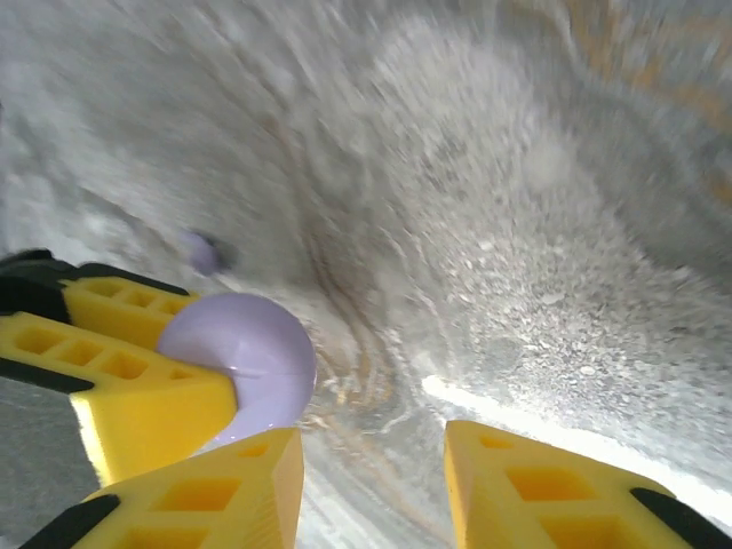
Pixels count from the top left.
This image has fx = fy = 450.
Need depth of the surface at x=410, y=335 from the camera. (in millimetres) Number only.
153

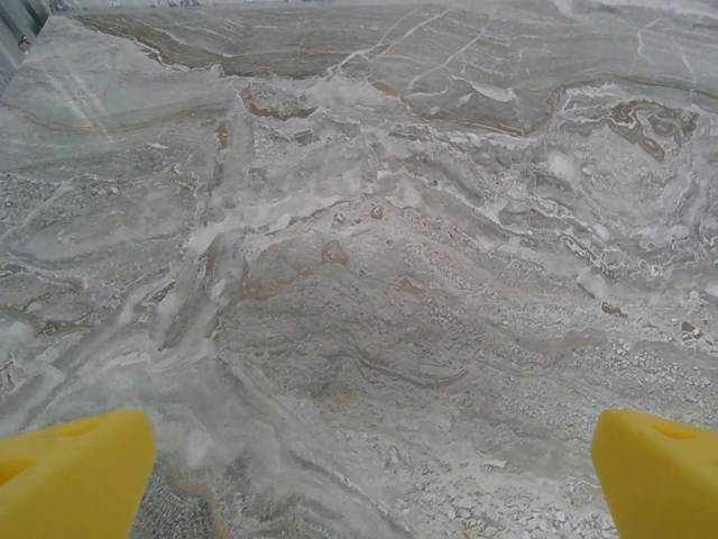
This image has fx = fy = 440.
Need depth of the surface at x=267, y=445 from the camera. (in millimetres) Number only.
186

